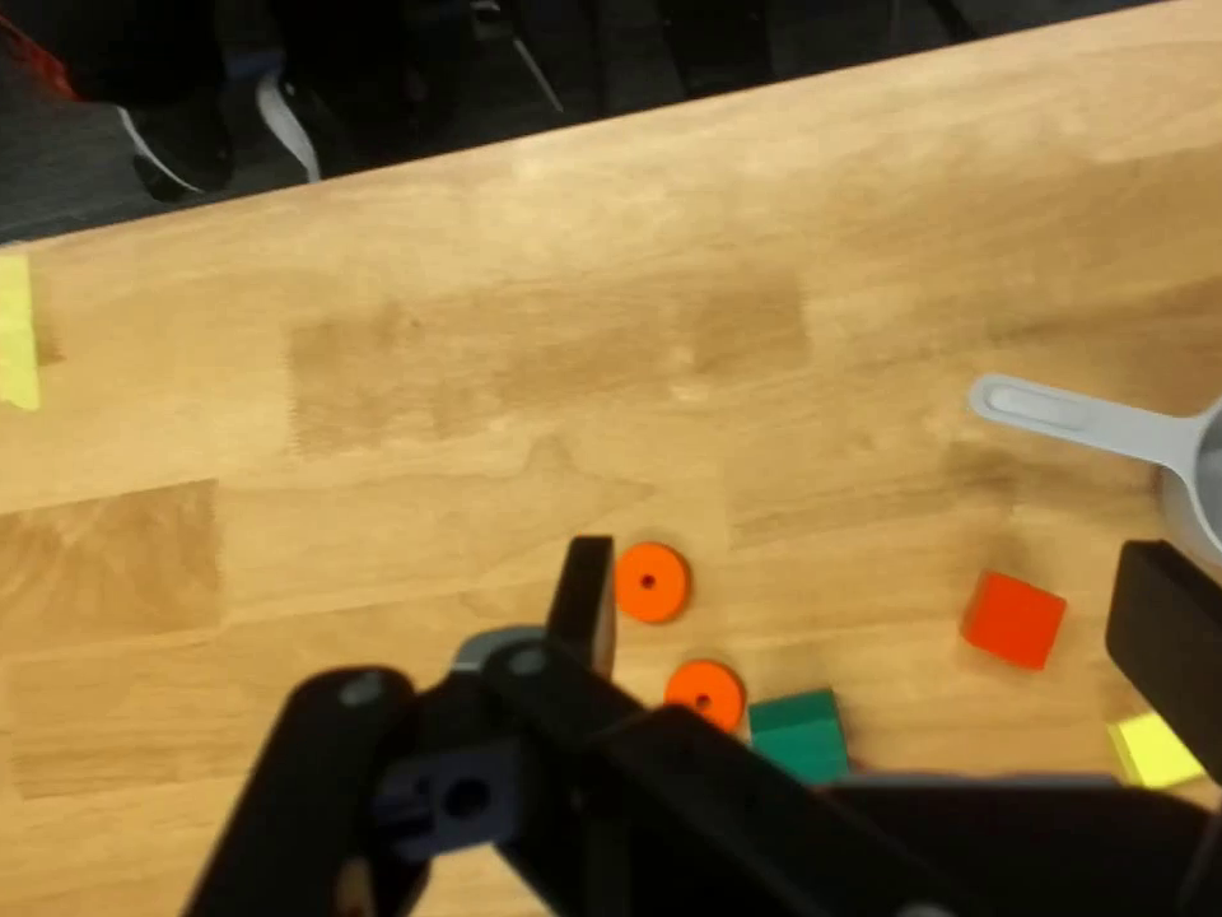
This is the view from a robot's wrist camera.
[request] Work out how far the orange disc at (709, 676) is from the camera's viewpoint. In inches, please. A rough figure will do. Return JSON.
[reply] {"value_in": 17}
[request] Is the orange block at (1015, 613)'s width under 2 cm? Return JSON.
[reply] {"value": false}
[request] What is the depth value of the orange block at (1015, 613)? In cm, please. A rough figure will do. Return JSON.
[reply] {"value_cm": 39}
